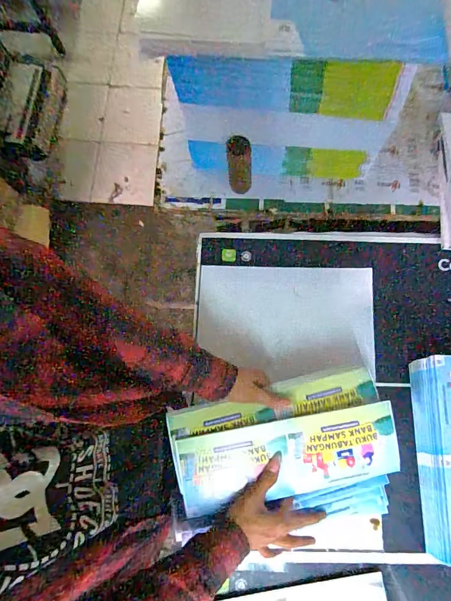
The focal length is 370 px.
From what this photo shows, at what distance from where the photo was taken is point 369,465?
0.482 meters

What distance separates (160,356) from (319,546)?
0.405 meters

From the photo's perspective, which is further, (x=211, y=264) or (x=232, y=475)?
(x=211, y=264)

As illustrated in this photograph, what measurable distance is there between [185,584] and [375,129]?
0.677 m

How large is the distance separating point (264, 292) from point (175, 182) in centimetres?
26.4

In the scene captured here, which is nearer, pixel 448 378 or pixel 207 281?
pixel 448 378

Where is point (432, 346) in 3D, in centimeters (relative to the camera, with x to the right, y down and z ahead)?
(39.8, 8.9, 65.7)

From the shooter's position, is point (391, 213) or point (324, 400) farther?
point (391, 213)

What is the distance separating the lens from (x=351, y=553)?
1.787ft

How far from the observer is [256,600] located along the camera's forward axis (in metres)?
0.533

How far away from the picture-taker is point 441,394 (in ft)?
1.787

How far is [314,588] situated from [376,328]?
45.5 cm

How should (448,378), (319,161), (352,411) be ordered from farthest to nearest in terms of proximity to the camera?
(319,161) → (448,378) → (352,411)

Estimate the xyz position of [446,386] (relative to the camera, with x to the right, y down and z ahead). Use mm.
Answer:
(356, 138, 543)

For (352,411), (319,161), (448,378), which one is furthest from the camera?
(319,161)

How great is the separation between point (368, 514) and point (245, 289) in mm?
445

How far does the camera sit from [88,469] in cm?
33.9

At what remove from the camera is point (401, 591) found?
1.907 ft

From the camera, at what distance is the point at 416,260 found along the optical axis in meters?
0.691

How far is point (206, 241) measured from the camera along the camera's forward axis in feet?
2.362

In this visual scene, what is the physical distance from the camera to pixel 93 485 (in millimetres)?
343

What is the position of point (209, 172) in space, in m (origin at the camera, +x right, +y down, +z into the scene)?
(-0.022, -0.228, 0.695)

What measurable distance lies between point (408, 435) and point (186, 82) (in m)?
0.678
